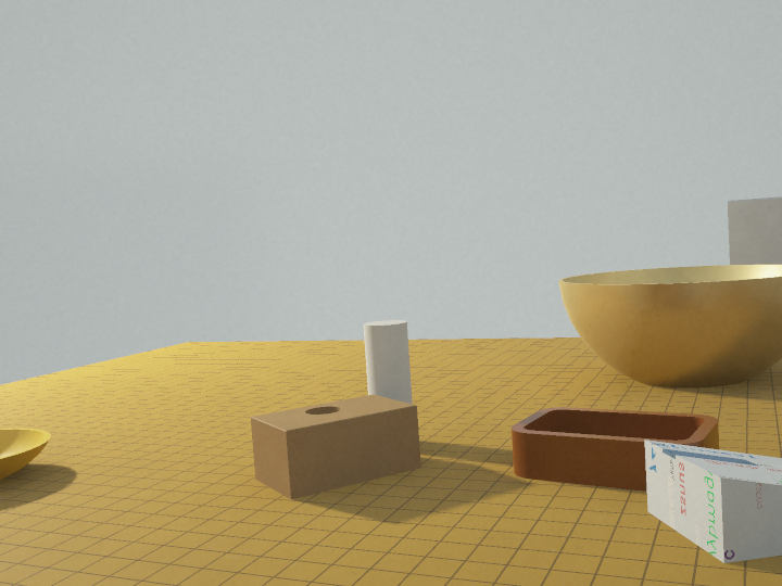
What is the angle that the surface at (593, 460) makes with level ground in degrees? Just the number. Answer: 90
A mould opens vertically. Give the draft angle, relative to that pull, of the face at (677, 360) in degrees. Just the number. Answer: 39
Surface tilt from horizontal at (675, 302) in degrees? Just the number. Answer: 82
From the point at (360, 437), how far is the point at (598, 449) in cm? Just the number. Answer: 12.3
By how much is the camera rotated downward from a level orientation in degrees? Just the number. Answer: 4
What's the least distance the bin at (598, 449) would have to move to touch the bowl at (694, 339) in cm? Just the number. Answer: 14.0
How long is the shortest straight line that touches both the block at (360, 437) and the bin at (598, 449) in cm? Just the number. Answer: 5.2
